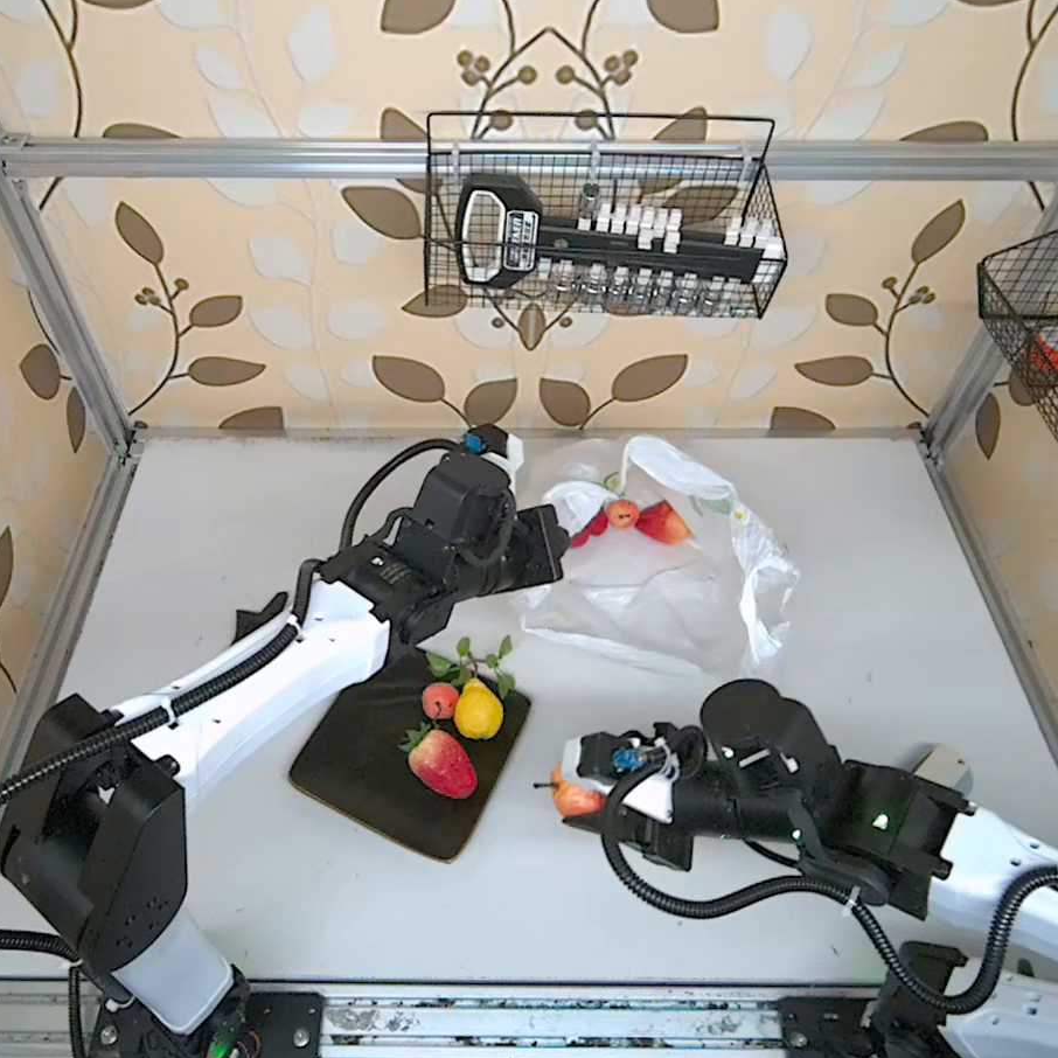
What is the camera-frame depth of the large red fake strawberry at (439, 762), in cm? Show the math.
Edge pixels: (406, 729), (472, 795)
True size ~ 9.4 cm
Size in pixels = sqrt((472 - 406)**2 + (795 - 729)**2) = 93 px
Focal length ~ 860 px
Depth = focal length * true size / size in pixels = 860 * 9.4 / 93 = 86.9 cm
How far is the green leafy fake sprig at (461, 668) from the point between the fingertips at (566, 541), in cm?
22.6
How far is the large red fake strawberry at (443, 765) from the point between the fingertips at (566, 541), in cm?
26.0
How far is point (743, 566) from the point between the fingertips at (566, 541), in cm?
16.3
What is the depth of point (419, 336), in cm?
113.4
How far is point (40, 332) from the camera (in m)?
1.084
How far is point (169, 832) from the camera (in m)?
0.444
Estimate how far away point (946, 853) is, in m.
0.522
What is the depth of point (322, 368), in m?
1.184
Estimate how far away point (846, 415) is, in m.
1.241
